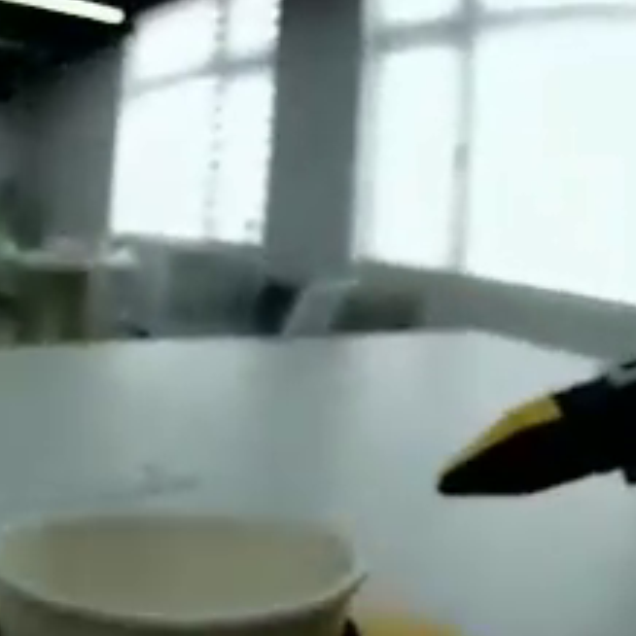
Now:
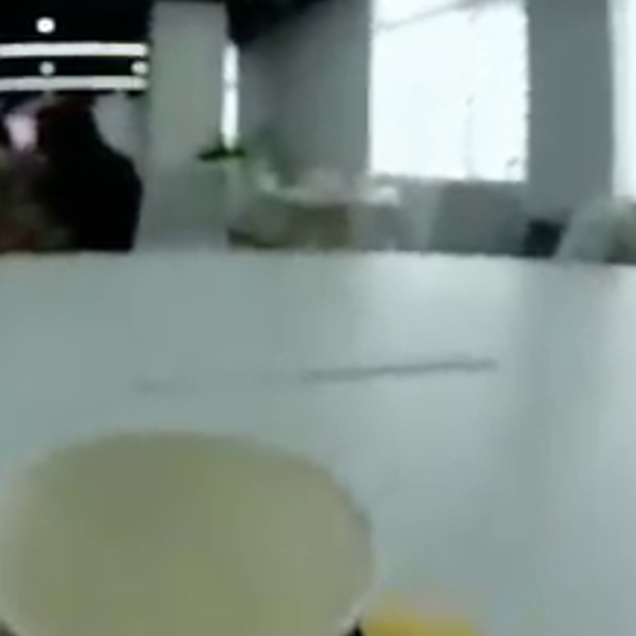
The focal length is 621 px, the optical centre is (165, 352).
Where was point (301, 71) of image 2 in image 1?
[49, 130]
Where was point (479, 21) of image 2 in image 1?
[229, 88]
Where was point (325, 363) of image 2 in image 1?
[35, 490]
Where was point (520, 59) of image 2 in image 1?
[266, 126]
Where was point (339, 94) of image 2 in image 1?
[84, 154]
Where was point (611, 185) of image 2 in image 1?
[349, 247]
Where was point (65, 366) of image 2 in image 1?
out of view
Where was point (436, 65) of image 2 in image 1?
[181, 129]
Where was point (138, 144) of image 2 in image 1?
out of view
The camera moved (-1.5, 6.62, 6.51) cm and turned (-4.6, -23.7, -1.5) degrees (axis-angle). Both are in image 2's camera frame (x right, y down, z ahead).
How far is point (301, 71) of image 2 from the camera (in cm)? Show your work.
Same point in image 1: (49, 130)
Lens distortion: too large to triangulate
Depth ≈ 516.3 cm
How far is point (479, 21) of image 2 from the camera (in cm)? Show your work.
Same point in image 1: (229, 88)
Lens distortion: too large to triangulate
Depth ≈ 298.0 cm
